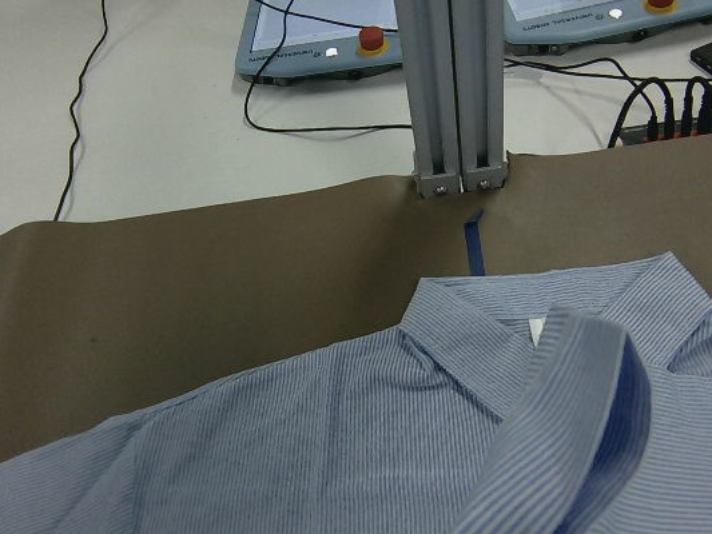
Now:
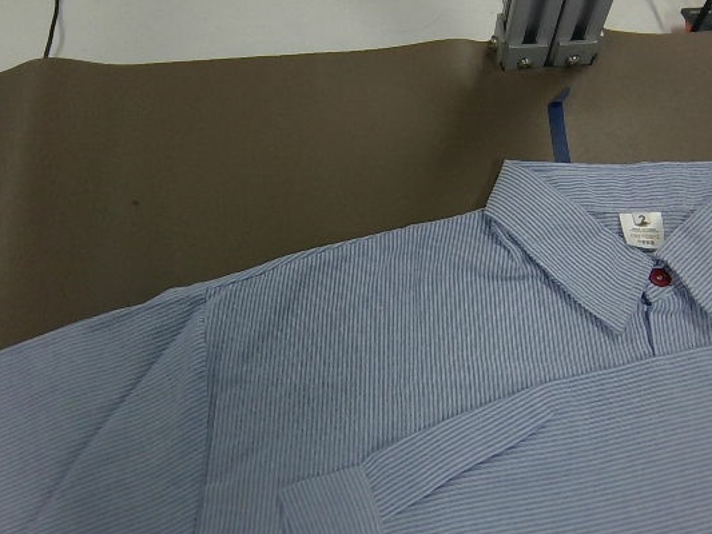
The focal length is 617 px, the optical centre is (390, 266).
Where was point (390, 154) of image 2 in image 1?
[320, 280]
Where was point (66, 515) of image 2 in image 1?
out of view
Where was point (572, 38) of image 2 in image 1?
[477, 165]
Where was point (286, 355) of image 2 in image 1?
[209, 475]
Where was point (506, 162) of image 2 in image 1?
[422, 280]
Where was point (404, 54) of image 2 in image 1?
[337, 192]
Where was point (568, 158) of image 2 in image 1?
[483, 271]
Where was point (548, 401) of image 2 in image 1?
[454, 509]
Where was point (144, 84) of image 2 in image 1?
[114, 236]
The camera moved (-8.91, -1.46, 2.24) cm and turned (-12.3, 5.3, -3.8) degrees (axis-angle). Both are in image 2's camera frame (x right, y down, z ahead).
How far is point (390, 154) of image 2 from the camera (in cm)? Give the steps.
In image 1: (320, 280)
Lens distortion: small
With the camera's turn undone = (320, 280) rotated by (12.3, -5.3, 3.8) degrees = (263, 138)
Shift in x = 263 - 390 = -127 px
Pixels from centre = 263 - 390 = -127 px
Depth = (focal length * move right - pixels from centre * move ahead) / shift = (617 * (-8.91) - (-127) * 2.24) / (-127) = (-5497.47 - (-284.48)) / (-127) = -5212.99 / (-127) = 41.0 cm
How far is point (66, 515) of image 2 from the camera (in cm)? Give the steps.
In image 1: out of view, so can't triangulate
Depth: about 31.9 cm
